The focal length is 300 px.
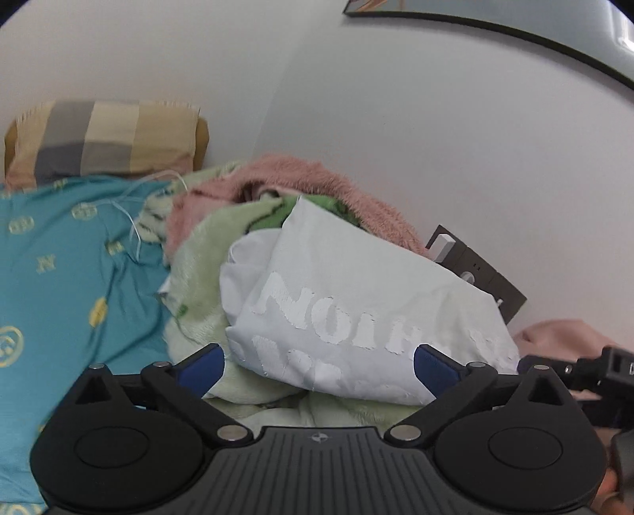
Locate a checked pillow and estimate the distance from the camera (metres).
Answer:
(102, 138), 0.660 metres

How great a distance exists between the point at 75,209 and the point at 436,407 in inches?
32.55

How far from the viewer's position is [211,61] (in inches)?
34.72

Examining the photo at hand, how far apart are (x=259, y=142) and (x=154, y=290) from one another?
0.96 m

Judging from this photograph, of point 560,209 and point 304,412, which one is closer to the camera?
point 304,412

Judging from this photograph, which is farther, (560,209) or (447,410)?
(560,209)

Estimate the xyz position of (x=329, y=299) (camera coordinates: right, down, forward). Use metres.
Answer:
(0.008, 0.019, 0.254)

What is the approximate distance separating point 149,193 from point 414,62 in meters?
0.82

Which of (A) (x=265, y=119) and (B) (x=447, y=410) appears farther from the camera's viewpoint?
(A) (x=265, y=119)

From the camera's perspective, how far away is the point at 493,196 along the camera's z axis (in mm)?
516

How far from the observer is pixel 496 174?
1.660 ft

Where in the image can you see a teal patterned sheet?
[59, 284]

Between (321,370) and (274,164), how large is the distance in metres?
0.37

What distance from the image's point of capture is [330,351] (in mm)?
226

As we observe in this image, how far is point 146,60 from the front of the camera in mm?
732

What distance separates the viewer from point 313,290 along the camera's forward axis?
25.5cm

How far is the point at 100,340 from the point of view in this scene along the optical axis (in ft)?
1.15

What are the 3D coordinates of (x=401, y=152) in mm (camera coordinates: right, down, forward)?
(204, -310, 674)

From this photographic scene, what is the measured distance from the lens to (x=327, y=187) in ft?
1.44
